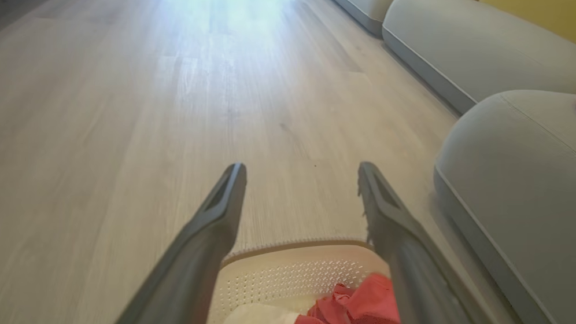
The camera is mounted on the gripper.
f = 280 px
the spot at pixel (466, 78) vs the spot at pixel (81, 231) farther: spot at pixel (466, 78)
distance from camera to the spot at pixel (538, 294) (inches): 18.0
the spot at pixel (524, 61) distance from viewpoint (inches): 32.8
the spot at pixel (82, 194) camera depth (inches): 25.5
